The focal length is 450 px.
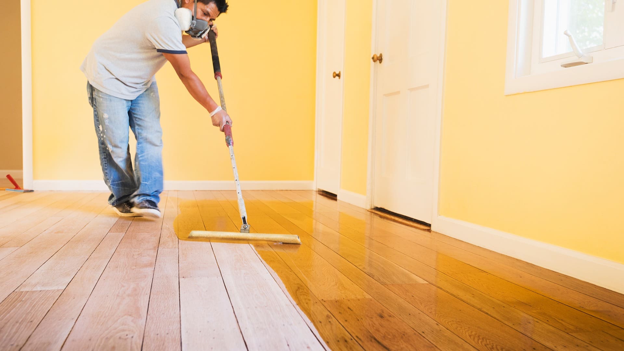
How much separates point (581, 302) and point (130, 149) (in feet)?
11.7

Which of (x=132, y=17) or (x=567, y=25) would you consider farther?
(x=132, y=17)

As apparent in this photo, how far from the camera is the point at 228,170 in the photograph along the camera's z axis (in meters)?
4.25

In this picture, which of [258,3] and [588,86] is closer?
[588,86]

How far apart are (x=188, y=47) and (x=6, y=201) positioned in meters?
1.77

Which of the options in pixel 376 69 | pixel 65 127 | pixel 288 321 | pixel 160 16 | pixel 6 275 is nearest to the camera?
pixel 288 321

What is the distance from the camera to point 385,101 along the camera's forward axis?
301 cm

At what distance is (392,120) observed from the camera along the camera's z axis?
2.91 m

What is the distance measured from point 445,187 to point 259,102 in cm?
245

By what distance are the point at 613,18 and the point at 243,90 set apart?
126 inches

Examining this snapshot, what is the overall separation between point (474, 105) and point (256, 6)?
2.81m

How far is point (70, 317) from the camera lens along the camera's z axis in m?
1.04

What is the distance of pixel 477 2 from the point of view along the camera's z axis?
2.08 metres

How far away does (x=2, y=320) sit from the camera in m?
1.01

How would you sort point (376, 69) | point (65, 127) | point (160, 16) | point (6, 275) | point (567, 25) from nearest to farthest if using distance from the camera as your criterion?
point (6, 275)
point (567, 25)
point (160, 16)
point (376, 69)
point (65, 127)

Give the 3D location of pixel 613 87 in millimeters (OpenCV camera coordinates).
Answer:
(959, -280, 1441)

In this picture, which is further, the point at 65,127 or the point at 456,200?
the point at 65,127

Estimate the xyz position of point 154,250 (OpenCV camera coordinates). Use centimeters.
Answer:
(-60, 29, 175)

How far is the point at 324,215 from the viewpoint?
2820 mm

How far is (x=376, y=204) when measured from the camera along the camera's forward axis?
3105mm

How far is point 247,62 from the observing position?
4250mm

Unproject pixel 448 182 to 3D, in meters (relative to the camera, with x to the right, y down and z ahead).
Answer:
(0.68, 0.04, 2.27)

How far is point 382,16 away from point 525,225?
1.84 metres
